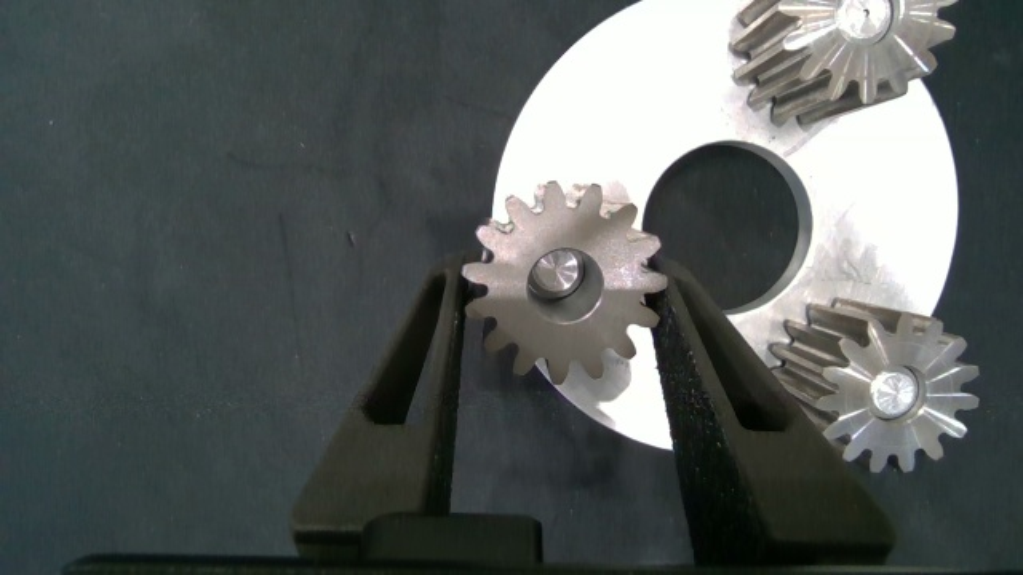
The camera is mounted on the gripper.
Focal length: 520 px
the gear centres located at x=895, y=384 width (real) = 1 cm
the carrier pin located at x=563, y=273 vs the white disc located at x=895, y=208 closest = The carrier pin
